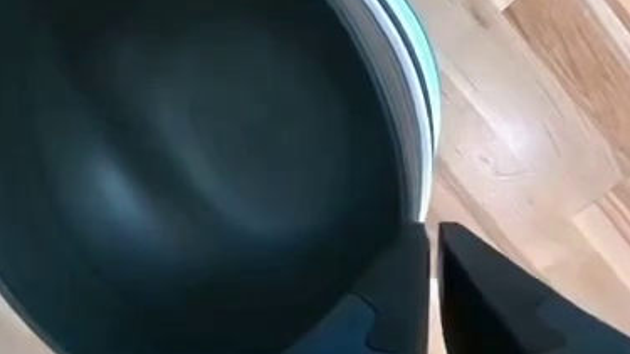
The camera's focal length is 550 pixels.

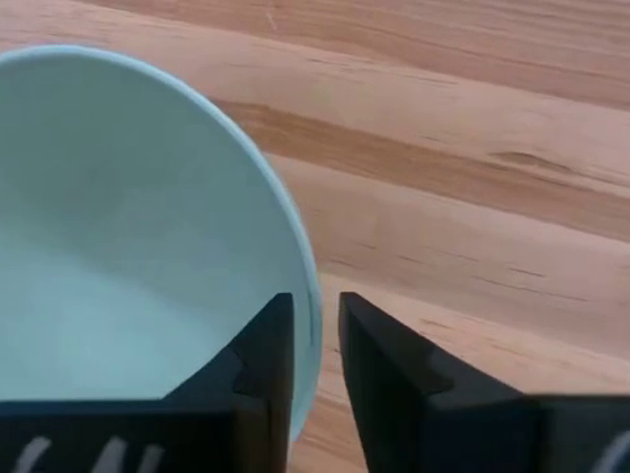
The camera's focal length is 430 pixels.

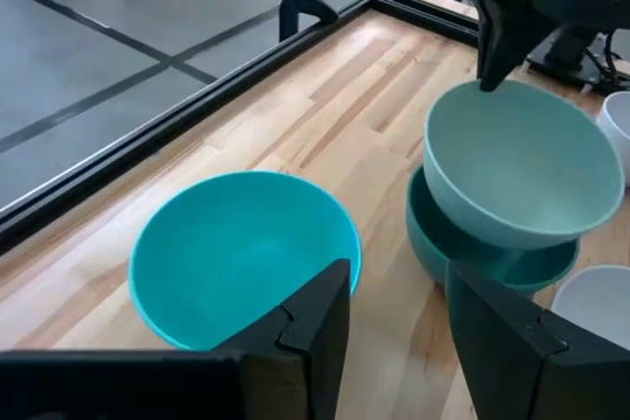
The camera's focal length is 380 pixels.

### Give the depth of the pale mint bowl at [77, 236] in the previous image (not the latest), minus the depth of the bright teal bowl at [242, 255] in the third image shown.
-0.13 m

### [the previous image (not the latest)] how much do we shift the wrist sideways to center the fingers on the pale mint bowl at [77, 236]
left: 0.10 m

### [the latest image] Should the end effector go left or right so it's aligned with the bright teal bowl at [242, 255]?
left

